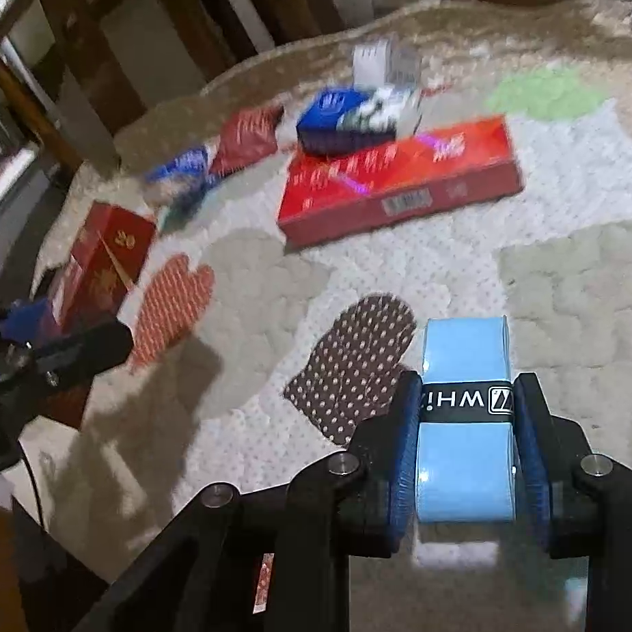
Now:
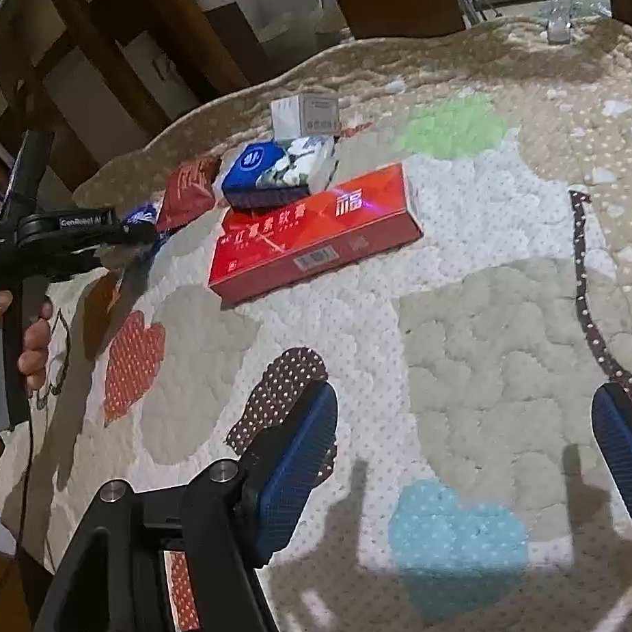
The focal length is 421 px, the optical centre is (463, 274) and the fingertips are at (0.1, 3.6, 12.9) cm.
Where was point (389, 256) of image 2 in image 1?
[487, 207]
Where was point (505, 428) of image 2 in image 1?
[620, 386]
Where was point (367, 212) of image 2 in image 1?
[470, 159]
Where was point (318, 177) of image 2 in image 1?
[405, 125]
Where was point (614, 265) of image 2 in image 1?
out of view
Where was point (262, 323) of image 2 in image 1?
[334, 269]
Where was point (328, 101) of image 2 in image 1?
[413, 55]
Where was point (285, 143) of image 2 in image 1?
[368, 90]
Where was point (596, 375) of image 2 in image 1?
out of view
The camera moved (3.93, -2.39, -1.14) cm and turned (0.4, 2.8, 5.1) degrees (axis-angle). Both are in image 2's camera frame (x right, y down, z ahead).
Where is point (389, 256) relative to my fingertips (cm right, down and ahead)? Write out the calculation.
Same point in image 1: (487, 207)
Lens distortion: small
Without the rotation = (487, 207) rotated by (-0.4, -2.8, -5.1) degrees = (461, 209)
Disparity in x = 461 − 389 = 72 px
Pixels from centre = 461 − 463 = -2 px
Depth = (focal length × move right − pixels from centre × move ahead) / disparity = (421 × 3.93 − (-2) × (-1.14)) / 72 = (1654.53 − 2.28) / 72 = 1652.25 / 72 = 22.9 cm
Right of the camera = (x − centre x) × depth / focal length = (389 − 463) × 22.9 / 421 = -4.0 cm
Down from the camera = (y − centre y) × depth / focal length = (256 − 274) × 22.9 / 421 = -1.0 cm
From the fingertips = (right, down, depth) − fingertips = (-4.0, -1.0, 22.9) − (0.1, 3.6, 12.9) = (-4.1, -4.6, 10.0) cm
Would the fingertips close on that exact spot? no
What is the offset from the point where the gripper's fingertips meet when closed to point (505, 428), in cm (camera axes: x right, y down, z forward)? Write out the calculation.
Same point in image 1: (620, 386)
Lens distortion: too large to triangulate
Depth by eye ≈ 16.2 cm
Right of the camera ≈ 1.7 cm
Down from the camera ≈ 6.2 cm
From the fingertips = (right, down, depth) − fingertips = (1.7, 6.2, 16.2) − (0.1, 3.6, 12.9) = (1.6, 2.6, 3.3) cm
Would the fingertips close on that exact spot? no
